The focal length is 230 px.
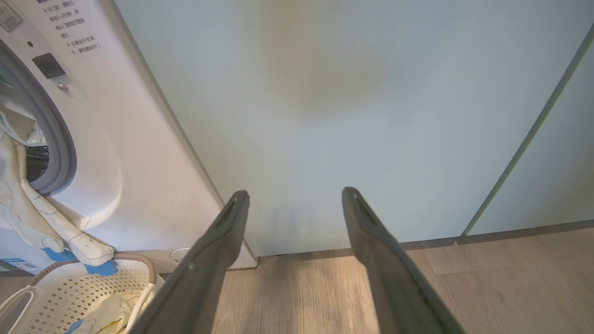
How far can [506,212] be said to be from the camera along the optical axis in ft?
1.304

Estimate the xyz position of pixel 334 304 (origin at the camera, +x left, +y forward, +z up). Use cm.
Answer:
(-7.7, 46.2, -28.1)

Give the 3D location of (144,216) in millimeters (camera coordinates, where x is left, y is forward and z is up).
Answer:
(247, 355, -78)

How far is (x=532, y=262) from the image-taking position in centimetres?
46.5

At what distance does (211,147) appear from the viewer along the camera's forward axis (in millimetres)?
264

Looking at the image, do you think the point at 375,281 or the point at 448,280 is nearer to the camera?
the point at 375,281

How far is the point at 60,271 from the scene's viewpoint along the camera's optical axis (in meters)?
0.444

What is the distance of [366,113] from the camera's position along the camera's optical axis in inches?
9.53

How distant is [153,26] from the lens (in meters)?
0.175

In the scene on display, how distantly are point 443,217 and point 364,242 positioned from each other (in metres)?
0.402

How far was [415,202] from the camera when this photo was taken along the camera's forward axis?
1.180 feet

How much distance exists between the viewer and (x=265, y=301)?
1.578 feet

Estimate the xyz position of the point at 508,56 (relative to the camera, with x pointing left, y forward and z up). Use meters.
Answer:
(-0.204, 0.207, 0.109)

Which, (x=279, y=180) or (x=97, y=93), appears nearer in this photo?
(x=97, y=93)

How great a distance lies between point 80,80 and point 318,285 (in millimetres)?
514

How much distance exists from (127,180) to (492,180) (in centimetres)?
52.7

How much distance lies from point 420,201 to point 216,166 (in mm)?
316

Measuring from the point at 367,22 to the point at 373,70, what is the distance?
0.042m

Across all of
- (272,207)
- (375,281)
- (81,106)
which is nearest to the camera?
(375,281)

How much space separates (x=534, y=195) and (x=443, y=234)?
16.1 cm

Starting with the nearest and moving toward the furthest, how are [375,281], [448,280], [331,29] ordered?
[375,281] → [331,29] → [448,280]

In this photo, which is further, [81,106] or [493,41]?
[81,106]

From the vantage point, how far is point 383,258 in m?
0.072
